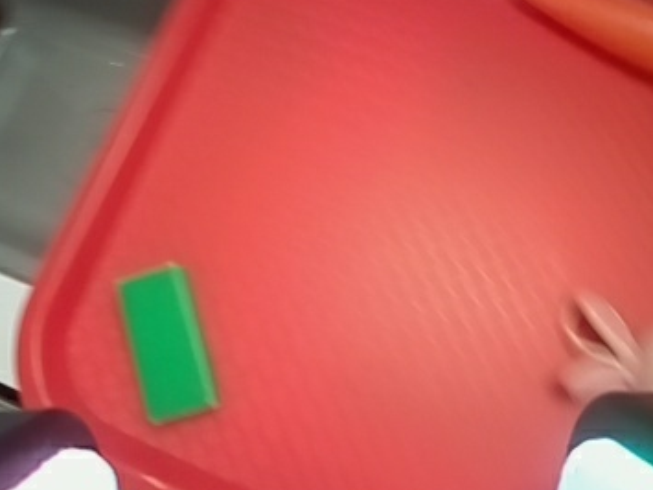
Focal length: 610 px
Operator: Give the true size of the green block along its longest axis. Answer in meters.
Robot: 0.063 m
Operator: is the green block thinner than 0.06 m across
Robot: Yes
Operator: What's the camera's distance to the green block? Answer in meters.
Robot: 0.258 m
